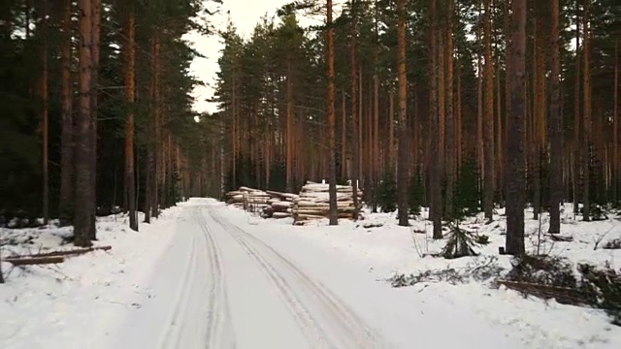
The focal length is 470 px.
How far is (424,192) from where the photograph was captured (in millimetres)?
28812

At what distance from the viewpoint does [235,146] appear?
4816cm

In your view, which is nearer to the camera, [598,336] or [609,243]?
[598,336]

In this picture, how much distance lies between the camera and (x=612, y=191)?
30906 mm

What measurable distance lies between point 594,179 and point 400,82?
487 inches

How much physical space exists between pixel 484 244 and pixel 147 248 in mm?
9776

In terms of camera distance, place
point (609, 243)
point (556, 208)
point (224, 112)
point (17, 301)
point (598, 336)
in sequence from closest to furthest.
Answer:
1. point (598, 336)
2. point (17, 301)
3. point (609, 243)
4. point (556, 208)
5. point (224, 112)

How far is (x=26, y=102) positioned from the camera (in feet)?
25.0

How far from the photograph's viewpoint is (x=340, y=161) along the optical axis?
40344mm

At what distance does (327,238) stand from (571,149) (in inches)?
1357

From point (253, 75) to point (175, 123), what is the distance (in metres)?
17.0

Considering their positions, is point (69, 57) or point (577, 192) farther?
point (577, 192)

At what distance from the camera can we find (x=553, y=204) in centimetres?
1623

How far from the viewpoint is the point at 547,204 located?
2688cm

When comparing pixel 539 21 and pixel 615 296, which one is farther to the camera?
pixel 539 21

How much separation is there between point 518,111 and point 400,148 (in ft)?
26.6

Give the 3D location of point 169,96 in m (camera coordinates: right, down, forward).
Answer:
(-8.61, -4.76, 28.67)

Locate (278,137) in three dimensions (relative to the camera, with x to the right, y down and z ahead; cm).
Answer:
(-349, -414, 5206)

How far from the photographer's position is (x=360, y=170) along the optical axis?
34.5 meters

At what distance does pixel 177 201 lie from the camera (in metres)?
66.8

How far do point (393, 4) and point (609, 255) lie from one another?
12.6 meters

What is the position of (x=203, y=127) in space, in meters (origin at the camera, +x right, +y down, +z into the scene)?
(-9.52, -4.18, 41.75)

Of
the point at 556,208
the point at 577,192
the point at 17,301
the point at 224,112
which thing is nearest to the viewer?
the point at 17,301
